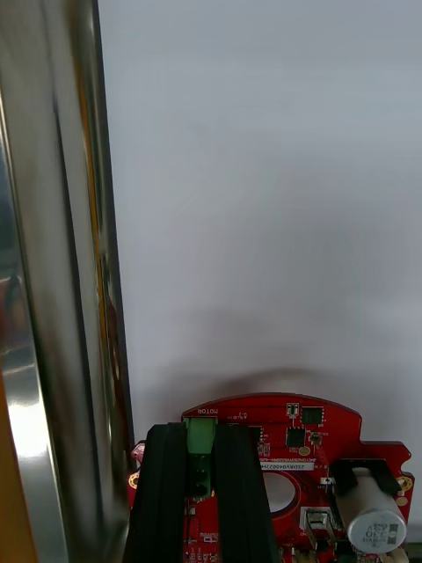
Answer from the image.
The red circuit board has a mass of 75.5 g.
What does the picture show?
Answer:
A red circuit board with a silver cylindrical component sits against a plain pale surface, with dark gripper fingers in front of it and a shiny metal strip on the left.
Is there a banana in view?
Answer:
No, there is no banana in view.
I'm wondering how far the surface at (47, 52) is from the surface at (367, 487). Measure in cm. Roughly is fine. Return JSON.
Answer:
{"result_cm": 15}
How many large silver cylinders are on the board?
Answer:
Just one.
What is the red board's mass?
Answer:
75.5 g
